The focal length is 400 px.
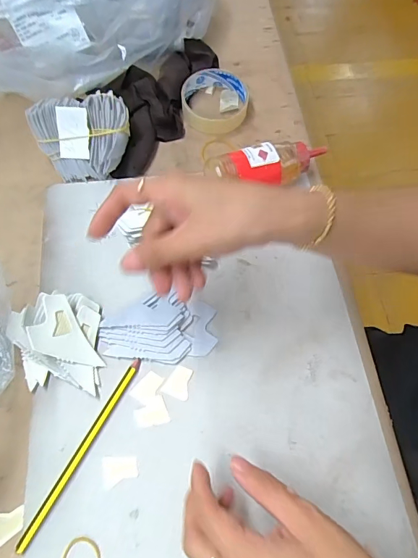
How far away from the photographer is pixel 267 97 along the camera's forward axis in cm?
53.6

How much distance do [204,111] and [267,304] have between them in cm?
28.2

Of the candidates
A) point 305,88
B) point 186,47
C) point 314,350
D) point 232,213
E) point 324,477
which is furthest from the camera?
point 305,88

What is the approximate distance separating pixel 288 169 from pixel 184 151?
13.0 centimetres

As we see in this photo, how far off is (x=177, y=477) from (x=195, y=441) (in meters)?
0.032

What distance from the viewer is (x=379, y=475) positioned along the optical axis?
0.338 metres

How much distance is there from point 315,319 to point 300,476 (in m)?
0.141

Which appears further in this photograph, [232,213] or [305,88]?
[305,88]

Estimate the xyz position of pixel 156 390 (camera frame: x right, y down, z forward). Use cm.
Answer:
(-4.7, 10.0, 36.3)

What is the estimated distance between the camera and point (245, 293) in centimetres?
40.8

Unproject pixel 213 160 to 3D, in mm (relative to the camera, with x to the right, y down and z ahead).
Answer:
(5, -124, 424)

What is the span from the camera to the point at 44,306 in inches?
14.01

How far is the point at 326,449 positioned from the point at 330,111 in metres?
1.497

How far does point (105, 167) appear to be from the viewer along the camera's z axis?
0.440m

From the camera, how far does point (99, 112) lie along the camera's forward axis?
0.443 meters

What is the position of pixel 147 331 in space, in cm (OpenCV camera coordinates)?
(-5.7, 4.9, 37.5)

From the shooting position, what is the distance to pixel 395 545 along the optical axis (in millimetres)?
315

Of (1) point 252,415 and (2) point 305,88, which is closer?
(1) point 252,415

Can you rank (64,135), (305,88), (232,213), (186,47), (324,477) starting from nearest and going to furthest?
(232,213)
(324,477)
(64,135)
(186,47)
(305,88)

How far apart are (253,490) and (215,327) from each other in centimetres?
16.0

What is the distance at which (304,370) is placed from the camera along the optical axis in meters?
0.375

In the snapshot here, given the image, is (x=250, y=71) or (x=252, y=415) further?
(x=250, y=71)

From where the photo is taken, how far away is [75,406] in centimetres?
35.5
